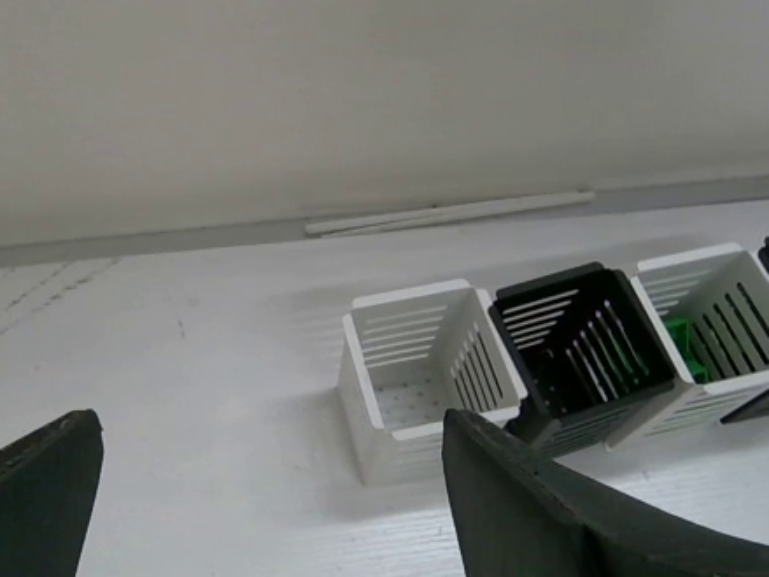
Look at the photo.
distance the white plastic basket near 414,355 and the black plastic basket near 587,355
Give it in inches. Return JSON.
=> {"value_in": 4.4}
